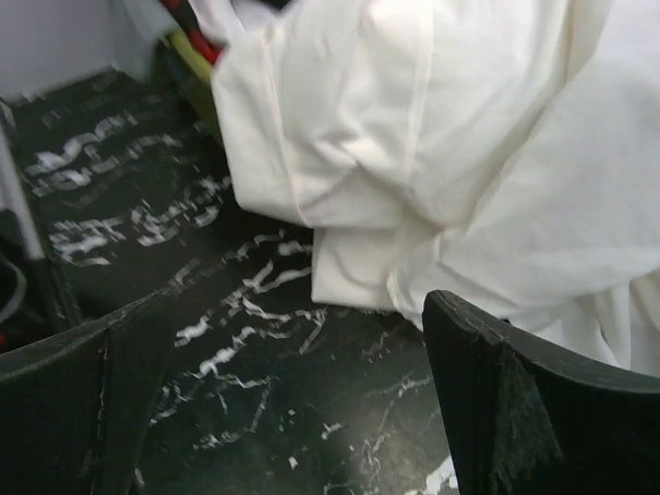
> What's the z-distance of the spot at pixel column 623, row 345 from the camera? [centimetres] Format: JSON
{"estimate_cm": 30.0}
> How far are the spot at pixel column 421, row 47 and the spot at pixel column 444, row 140 from each other? [centimetres] Format: JSON
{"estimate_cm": 5.5}
> Camera-to-spot at pixel column 559, row 248 range? [centimetres] Format: JSON
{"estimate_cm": 27.9}
> depth of the spot at pixel column 595, row 290
[centimetres] Format: JSON
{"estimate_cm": 28.6}
